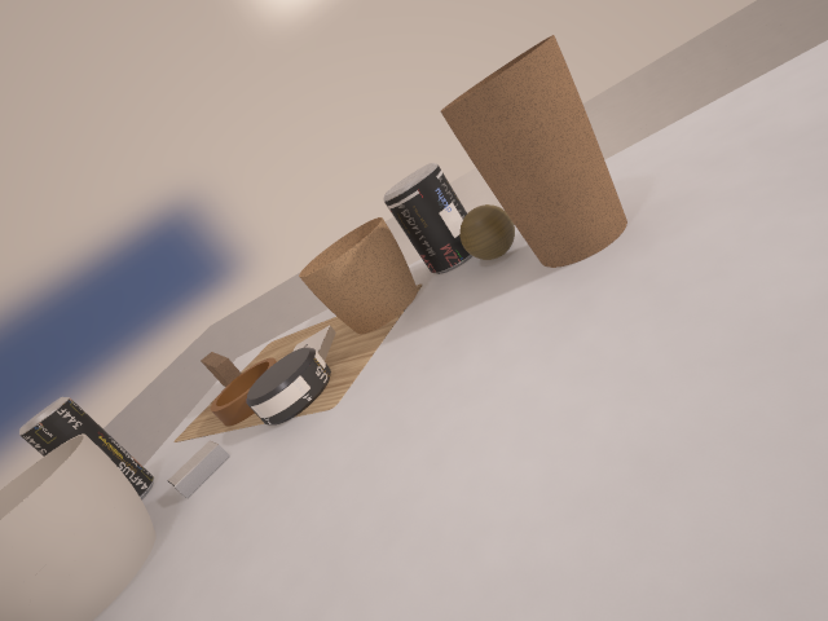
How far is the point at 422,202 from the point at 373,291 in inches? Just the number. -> 4
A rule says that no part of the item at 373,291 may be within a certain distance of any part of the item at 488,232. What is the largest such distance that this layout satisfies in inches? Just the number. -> 3
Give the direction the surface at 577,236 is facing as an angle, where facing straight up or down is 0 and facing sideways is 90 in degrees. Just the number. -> 85
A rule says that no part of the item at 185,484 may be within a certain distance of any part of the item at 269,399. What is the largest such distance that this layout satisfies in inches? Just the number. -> 2
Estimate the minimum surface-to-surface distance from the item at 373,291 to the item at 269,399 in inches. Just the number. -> 2
